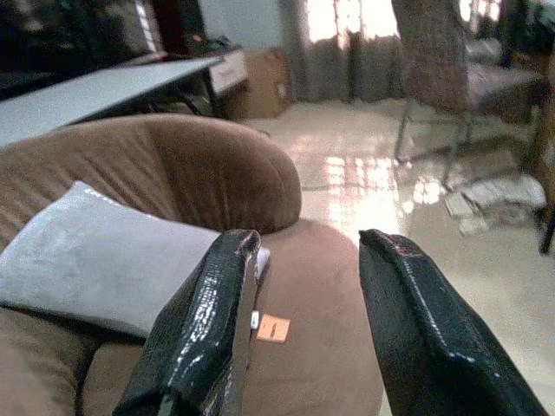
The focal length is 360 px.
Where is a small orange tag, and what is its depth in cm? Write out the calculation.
Pixel: (273, 328)
Opposite edges: (260, 326), (287, 332)
Size in the image = √((287 - 260)² + (332 - 326)²) = 28 px
Physical size ≈ 4.6 cm
Depth = focal length · physical size / size in the image = 360 · 4.6 / 28 = 59.1 cm
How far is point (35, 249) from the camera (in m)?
0.541
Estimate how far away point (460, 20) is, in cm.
120.5
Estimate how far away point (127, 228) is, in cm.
60.7
